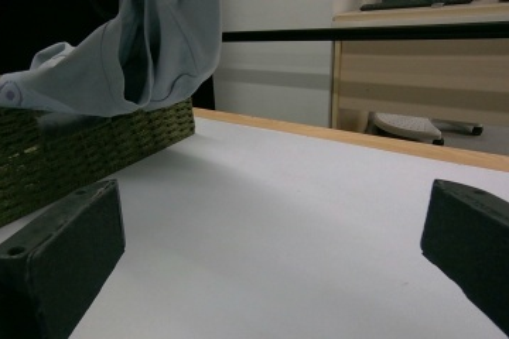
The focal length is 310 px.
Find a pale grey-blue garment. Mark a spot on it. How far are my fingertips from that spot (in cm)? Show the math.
Where the fingertips would meet: pixel (268, 187), depth ≈ 11.2 cm
Pale grey-blue garment: pixel (139, 67), depth ≈ 30.1 cm
Ahead = object depth - fingertip depth = 30.1 - 11.2 = 18.9 cm
Right of the fingertips ≈ -11.2 cm
Down from the fingertips ≈ -10.7 cm
Distance = √(ahead² + right² + down²) = √(18.9² + (-11.2)² + (-10.7)²) = 24.4 cm
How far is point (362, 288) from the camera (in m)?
0.22
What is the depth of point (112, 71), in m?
0.27
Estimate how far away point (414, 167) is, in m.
0.36
